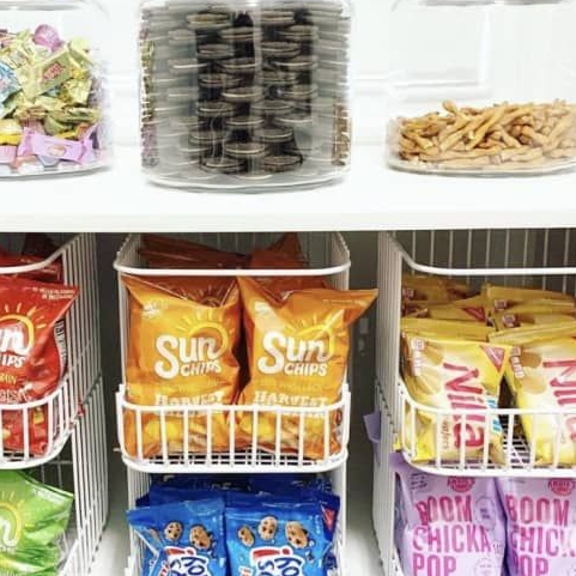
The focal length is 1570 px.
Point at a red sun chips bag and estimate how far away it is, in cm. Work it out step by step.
Pixel: (5, 355)
Edge pixels: (2, 276), (7, 450)
Size in pixels = √((7 - 2)² + (450 - 276)²) = 174 px
True size ≈ 16.5 cm
Depth = focal length · true size / size in pixels = 1570 · 16.5 / 174 = 148.9 cm
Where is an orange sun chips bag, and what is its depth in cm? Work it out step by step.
Pixel: (181, 362)
Edge pixels: (169, 453), (188, 278)
Size in pixels = √((188 - 169)² + (453 - 278)²) = 176 px
True size ≈ 16.7 cm
Depth = focal length · true size / size in pixels = 1570 · 16.7 / 176 = 149.0 cm
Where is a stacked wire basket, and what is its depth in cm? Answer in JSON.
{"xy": [398, 416], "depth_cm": 154.2}
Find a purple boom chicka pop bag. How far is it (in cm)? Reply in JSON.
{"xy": [453, 558], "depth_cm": 153.7}
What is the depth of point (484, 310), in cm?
160.7
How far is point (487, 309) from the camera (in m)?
1.60
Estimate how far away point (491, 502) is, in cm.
154.3
